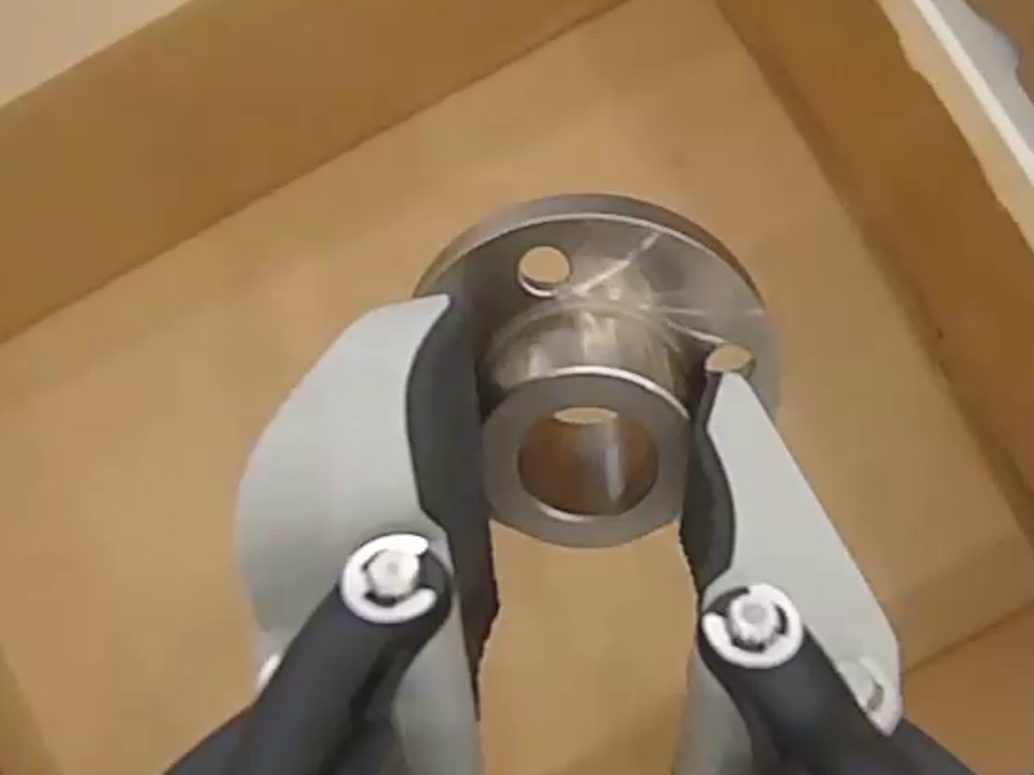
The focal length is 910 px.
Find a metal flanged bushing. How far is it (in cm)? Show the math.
Location: (606, 307)
Endpoints: (558, 198), (665, 523)
Apparent size = √((665 − 558)² + (523 − 198)²) = 342 px
Actual size ≈ 4.7 cm
Depth = focal length × actual size ÷ apparent size = 910 × 4.7 ÷ 342 = 12.5 cm
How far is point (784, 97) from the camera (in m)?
0.250
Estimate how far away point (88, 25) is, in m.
0.214
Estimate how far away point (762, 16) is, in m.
0.242
